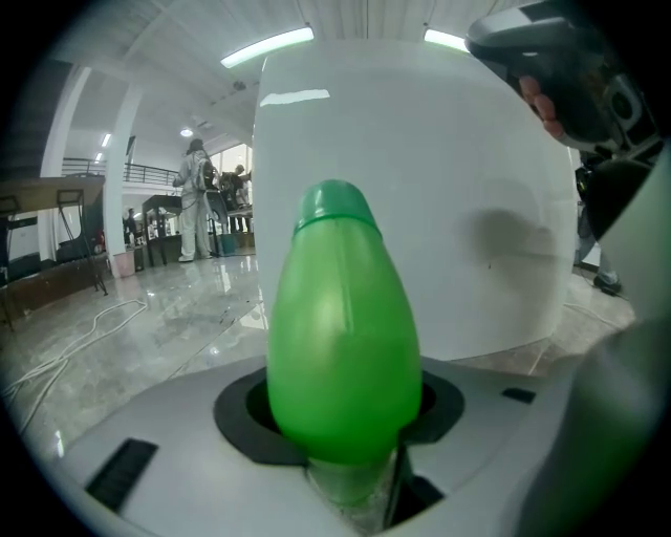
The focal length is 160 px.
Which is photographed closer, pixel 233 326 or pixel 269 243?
pixel 269 243

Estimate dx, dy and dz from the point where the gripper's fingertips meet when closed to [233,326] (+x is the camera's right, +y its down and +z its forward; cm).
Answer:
(-27.8, 9.4, 23.9)

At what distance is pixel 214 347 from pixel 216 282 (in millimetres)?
599

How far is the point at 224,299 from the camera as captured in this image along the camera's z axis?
510 millimetres

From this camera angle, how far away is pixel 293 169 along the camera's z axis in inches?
7.26

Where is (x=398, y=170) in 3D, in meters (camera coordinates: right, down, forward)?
(0.075, -0.123, 0.171)

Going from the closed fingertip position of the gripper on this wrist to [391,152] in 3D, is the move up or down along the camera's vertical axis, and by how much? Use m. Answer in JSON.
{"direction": "up", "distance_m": 0.199}

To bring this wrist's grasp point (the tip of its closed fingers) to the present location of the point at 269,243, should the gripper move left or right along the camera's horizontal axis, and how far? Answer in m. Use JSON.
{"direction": "left", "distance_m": 0.106}

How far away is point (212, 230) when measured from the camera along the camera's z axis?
84.75 inches

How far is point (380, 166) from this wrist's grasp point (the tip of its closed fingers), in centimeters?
19.6

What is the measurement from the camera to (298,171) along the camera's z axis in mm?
186

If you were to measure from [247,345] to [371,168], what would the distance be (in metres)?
0.381

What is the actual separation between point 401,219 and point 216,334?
0.451 meters

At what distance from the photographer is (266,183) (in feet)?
0.630

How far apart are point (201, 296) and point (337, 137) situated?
0.731 metres

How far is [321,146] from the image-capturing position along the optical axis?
0.565 ft

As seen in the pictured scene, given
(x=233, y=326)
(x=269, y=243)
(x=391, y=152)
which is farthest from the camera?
(x=233, y=326)

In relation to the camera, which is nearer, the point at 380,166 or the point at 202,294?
the point at 380,166

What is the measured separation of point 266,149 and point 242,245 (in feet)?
11.945

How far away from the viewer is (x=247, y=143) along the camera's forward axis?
3.053 meters

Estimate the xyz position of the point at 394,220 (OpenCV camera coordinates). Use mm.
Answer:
(71, -61, 189)

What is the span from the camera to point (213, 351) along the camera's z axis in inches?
9.84

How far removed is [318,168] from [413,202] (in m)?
0.129

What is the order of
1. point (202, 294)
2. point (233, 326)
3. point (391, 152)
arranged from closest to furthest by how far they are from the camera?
point (391, 152) < point (233, 326) < point (202, 294)

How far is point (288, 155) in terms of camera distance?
0.179 metres

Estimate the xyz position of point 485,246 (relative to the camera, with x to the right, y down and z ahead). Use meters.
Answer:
(0.213, -0.032, 0.179)

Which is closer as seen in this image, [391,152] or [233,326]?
[391,152]
